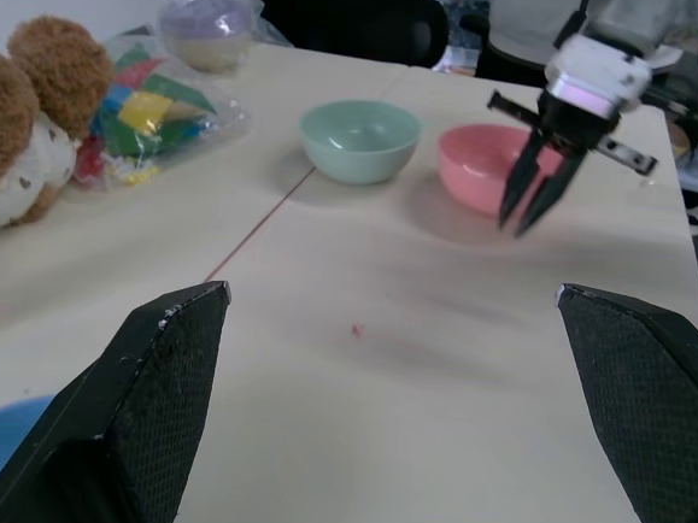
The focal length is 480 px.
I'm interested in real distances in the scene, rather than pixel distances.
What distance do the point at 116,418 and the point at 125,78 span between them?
1.683 ft

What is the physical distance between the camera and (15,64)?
1.112ft

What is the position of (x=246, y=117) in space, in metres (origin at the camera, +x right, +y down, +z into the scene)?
(-0.117, -0.165, 0.542)

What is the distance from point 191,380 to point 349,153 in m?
0.374

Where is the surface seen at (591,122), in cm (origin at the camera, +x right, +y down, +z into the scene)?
(15.3, -8.8, 29.8)

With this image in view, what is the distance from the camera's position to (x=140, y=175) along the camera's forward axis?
443 millimetres

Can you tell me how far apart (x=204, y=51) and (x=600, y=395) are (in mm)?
688

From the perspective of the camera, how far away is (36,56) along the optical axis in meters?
0.343

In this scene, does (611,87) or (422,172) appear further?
(422,172)

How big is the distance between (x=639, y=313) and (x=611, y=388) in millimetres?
14

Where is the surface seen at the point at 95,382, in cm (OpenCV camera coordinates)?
(-3.3, 1.6, 6.2)

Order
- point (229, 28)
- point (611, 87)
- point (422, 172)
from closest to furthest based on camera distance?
1. point (611, 87)
2. point (422, 172)
3. point (229, 28)

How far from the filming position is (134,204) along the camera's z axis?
0.443 meters

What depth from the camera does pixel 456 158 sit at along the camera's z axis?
48.8 cm

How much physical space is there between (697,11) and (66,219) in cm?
50.1

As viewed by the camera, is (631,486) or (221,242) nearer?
(631,486)

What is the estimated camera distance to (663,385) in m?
0.068

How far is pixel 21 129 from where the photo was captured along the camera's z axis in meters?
0.315

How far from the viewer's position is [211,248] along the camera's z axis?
39.6cm

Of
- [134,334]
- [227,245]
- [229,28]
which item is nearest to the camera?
[134,334]

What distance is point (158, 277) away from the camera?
367mm

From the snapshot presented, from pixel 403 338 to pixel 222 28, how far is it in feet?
1.782
